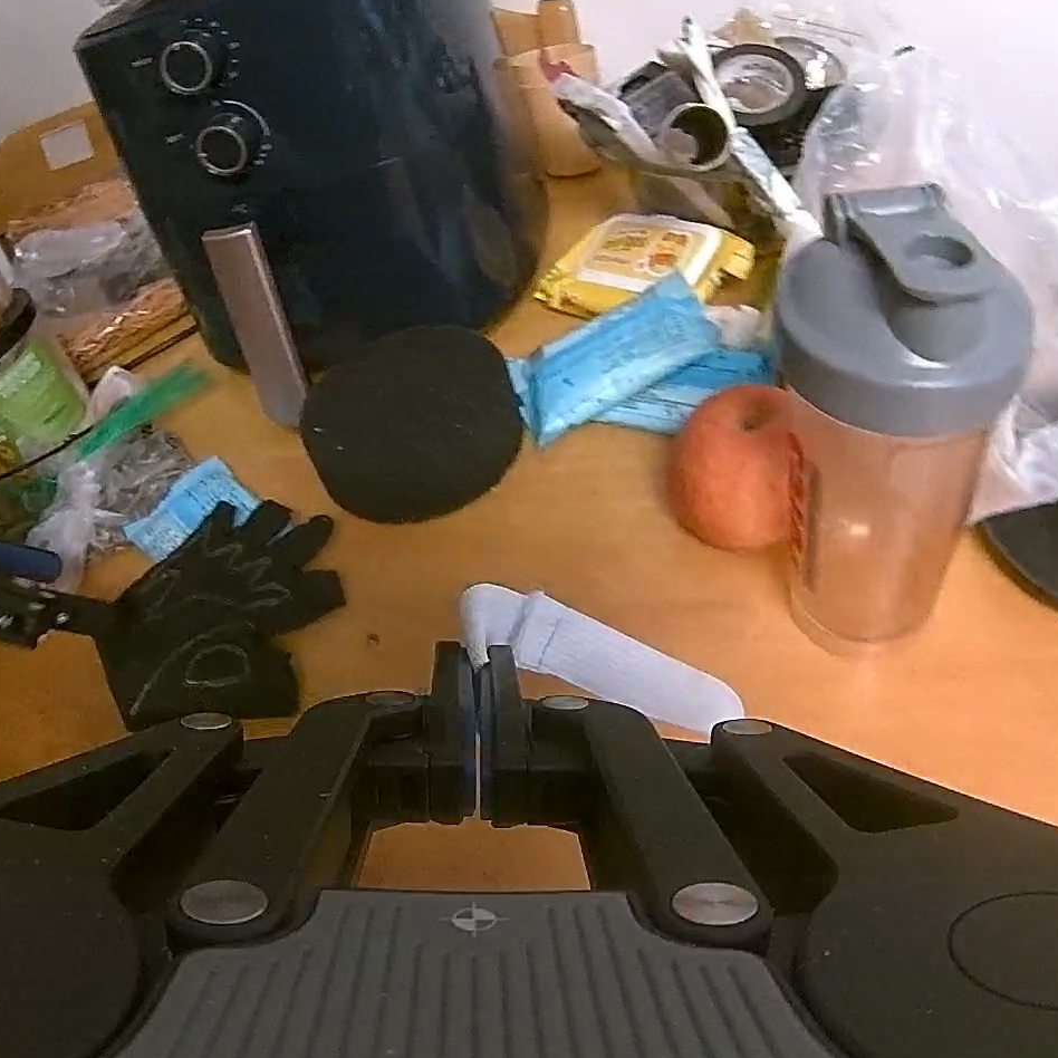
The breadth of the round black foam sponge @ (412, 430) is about 118 millimeters.
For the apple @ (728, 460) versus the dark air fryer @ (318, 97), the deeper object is the dark air fryer.
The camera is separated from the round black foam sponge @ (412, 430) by 455 millimeters.
